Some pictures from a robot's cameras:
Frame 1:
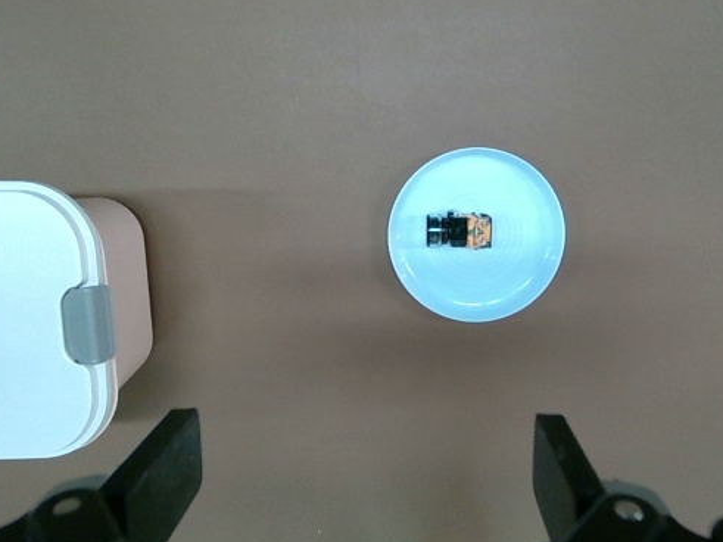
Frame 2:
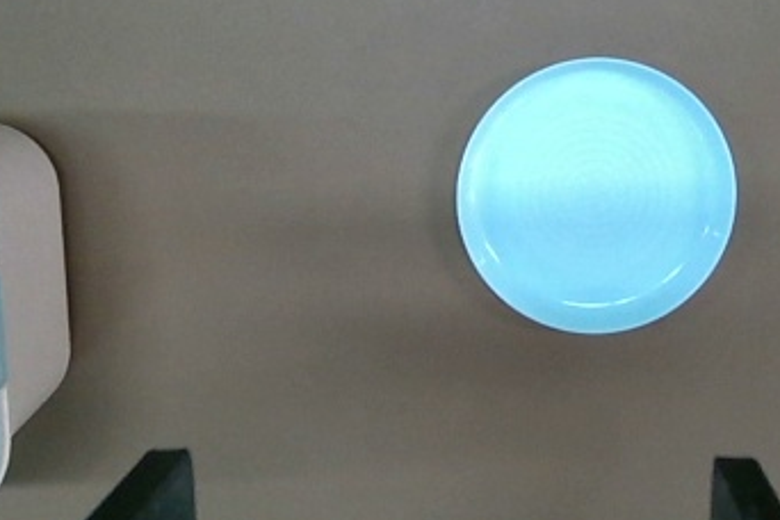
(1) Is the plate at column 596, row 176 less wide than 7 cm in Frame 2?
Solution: No.
